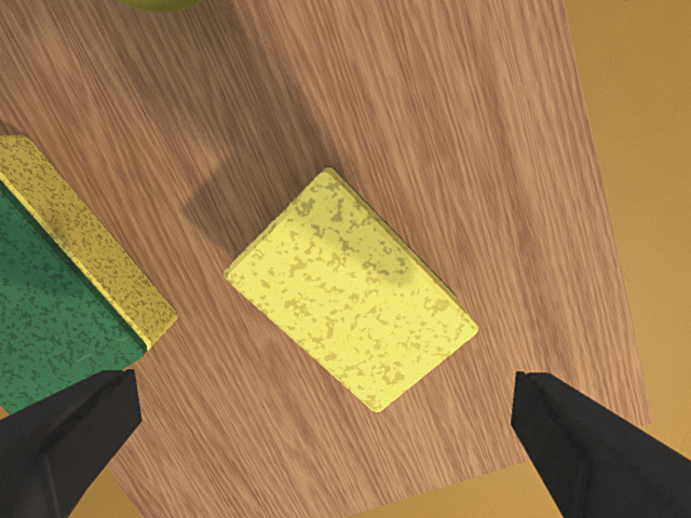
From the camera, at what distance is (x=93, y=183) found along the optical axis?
184 millimetres

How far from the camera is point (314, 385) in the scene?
0.213m

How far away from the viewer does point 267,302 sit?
15.9cm

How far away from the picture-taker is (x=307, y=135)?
0.584ft

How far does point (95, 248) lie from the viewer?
0.571ft

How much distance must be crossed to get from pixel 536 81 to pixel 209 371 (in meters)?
0.202

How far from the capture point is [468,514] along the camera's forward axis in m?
0.238

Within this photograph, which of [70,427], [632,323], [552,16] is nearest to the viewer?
[70,427]

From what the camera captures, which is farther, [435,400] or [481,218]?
[435,400]

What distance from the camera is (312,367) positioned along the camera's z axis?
0.210 meters

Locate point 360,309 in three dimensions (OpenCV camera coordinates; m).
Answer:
(0.006, 0.019, 0.160)

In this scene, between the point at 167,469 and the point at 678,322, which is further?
the point at 167,469

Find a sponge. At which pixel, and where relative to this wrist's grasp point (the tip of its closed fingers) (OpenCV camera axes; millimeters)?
(351, 291), offset (9, -27, 39)

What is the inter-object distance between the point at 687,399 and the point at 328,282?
206mm

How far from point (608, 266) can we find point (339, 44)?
15.8 cm

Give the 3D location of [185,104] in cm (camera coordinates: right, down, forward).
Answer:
(-6.8, -6.5, 17.4)

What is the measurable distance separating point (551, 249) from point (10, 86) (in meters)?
0.246

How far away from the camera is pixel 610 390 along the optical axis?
0.701 ft
